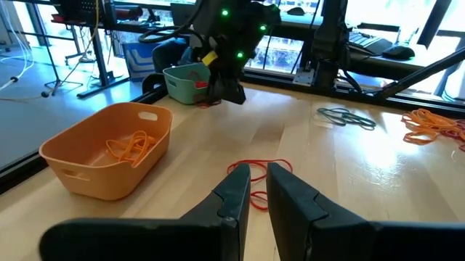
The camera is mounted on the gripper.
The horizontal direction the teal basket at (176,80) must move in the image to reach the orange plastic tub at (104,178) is left.
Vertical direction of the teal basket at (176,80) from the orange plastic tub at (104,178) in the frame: up
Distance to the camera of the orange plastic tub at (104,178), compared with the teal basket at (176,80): closer.
